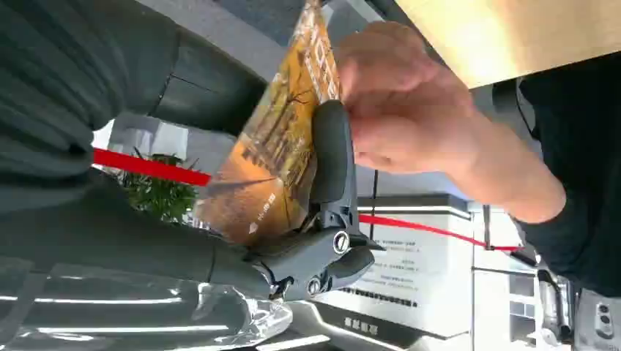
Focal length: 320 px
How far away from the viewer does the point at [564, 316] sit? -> 158.2 cm
